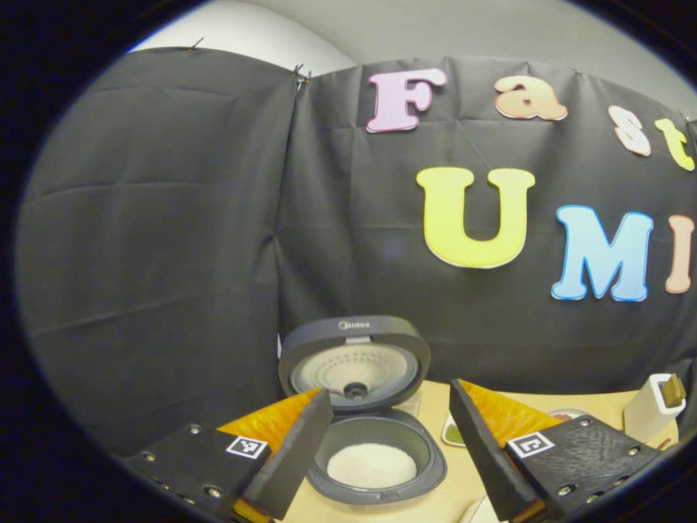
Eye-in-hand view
How much distance separates the camera from the rice cooker at (374, 450)? Round it. -> 40 cm.
depth check: the surface at (445, 233) vs the surface at (324, 307), which is farther -> The surface at (324, 307).
Who's farther from the camera here, the surface at (578, 277) or the surface at (384, 115)? -> The surface at (384, 115).
